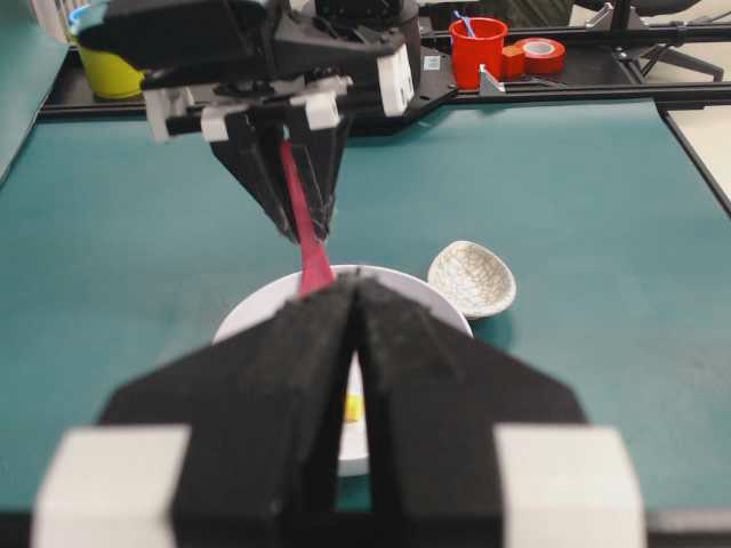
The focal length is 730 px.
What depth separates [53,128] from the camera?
0.737m

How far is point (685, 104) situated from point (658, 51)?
0.591ft

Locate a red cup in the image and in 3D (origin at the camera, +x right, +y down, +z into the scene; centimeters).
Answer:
(476, 51), at (13.2, -23.0, 77.0)

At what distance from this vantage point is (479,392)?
0.065 m

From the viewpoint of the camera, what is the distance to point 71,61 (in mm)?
859

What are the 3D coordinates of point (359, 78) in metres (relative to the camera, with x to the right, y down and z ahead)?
(0.003, -0.086, 0.329)

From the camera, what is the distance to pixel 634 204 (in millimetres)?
600

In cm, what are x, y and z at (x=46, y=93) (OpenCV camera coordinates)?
(-32.9, -18.9, 77.7)

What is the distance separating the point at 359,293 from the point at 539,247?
0.479 meters

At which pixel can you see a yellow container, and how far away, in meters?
(109, 69), 0.767 meters

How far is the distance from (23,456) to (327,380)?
0.410 metres

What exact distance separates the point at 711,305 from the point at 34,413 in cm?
45.7

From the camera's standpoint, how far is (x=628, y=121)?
2.316ft

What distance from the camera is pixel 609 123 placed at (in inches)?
27.76

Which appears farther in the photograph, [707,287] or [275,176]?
[707,287]

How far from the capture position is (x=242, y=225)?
1.963ft

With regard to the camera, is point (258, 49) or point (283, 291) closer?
point (258, 49)

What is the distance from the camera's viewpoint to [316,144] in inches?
12.74

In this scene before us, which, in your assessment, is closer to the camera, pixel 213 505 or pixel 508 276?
pixel 213 505
